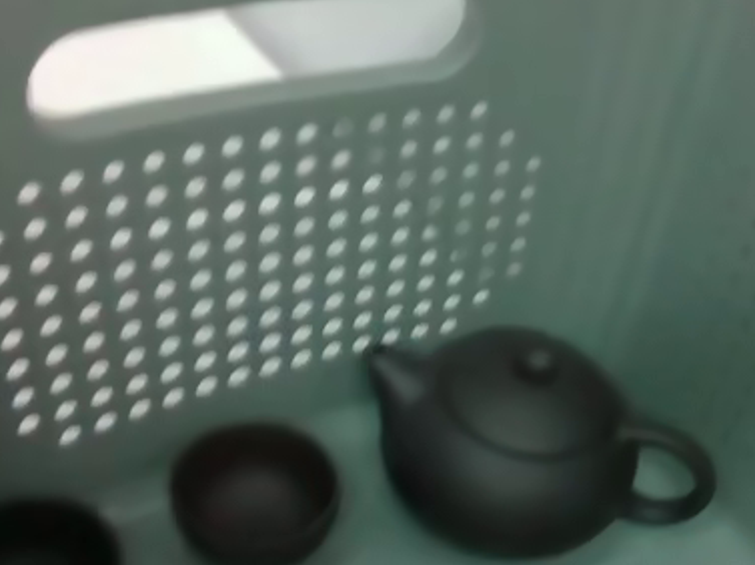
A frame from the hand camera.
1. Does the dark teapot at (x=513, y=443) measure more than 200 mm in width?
no
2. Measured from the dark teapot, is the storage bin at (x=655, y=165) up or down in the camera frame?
up
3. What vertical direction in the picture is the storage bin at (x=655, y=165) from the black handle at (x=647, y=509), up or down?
up
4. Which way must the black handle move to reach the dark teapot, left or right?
left
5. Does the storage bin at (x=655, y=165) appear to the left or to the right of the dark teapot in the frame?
right
